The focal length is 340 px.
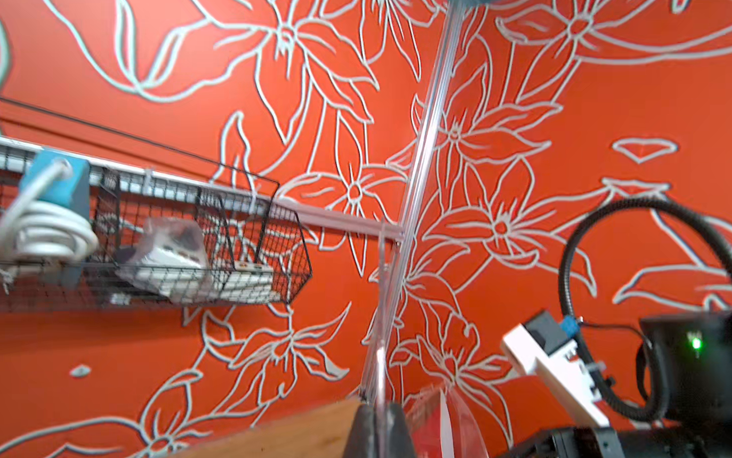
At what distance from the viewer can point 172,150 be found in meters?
0.475

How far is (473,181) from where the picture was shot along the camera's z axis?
2.453ft

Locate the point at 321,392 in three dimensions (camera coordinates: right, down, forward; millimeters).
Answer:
(-99, 350, 775)

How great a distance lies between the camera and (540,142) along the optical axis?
0.652 meters

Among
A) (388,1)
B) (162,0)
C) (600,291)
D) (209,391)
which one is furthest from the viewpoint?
(388,1)

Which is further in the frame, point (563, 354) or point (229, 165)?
point (229, 165)

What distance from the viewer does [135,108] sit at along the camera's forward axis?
0.442 meters

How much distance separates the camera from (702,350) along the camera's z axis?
0.698 ft

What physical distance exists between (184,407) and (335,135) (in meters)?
0.517

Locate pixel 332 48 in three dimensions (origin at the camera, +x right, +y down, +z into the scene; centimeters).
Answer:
(-5.9, -30.9, 61.8)

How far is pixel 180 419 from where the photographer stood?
0.567m

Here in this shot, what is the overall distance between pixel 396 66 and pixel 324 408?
2.343ft

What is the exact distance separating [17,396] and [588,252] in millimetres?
839

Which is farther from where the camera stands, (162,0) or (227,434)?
(227,434)

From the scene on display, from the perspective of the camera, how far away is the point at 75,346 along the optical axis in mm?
456

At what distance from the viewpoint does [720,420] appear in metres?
0.210

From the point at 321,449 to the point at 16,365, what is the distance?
17.77 inches

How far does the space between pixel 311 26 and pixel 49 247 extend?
0.485 meters

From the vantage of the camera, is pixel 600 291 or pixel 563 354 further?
pixel 600 291

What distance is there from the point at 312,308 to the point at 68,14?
0.549 metres

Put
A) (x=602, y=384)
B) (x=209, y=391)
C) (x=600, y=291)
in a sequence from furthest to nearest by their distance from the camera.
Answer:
(x=209, y=391) > (x=600, y=291) > (x=602, y=384)

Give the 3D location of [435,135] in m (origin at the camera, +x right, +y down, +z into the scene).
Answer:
(0.174, -0.219, 0.834)

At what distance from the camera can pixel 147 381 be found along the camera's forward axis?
524 mm
